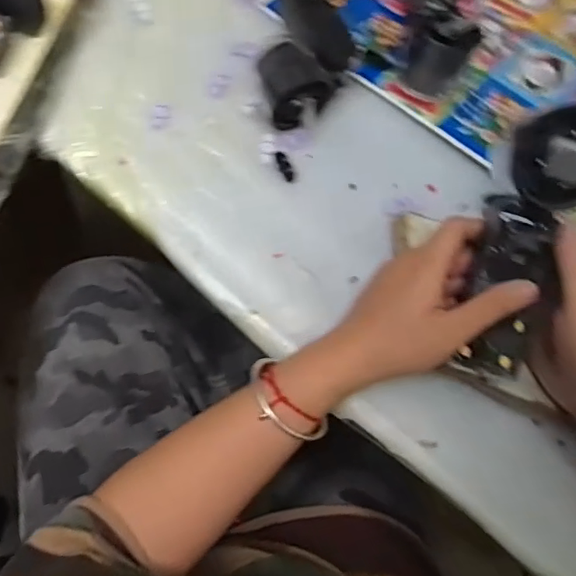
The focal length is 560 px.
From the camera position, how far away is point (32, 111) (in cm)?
42.9

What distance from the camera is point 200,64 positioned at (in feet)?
1.576

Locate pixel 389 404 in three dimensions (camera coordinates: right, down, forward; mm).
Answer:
(68, 79, 390)

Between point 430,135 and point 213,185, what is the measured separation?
0.621 feet

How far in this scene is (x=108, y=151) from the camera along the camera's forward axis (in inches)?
17.04

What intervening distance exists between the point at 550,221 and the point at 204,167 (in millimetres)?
252

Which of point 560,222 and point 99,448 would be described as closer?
point 560,222

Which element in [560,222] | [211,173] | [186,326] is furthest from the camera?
[186,326]

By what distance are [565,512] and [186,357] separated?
31.3 cm

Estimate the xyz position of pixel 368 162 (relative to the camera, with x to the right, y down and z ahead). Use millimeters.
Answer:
(65, -103, 460)

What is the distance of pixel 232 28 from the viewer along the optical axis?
1.617 feet

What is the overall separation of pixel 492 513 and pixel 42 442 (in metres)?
0.352

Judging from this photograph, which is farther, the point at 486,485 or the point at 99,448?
the point at 99,448

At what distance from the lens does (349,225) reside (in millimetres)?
444

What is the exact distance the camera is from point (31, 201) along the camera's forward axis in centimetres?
69.9

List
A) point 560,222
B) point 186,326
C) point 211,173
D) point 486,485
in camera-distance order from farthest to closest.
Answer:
point 186,326 → point 211,173 → point 486,485 → point 560,222

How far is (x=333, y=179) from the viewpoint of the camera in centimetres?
45.1

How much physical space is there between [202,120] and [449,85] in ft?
0.705

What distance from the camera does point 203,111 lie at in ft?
1.524

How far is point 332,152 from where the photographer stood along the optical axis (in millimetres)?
457

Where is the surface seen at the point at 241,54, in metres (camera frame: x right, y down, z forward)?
(-0.042, -0.206, 0.484)

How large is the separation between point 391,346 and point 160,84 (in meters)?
0.296
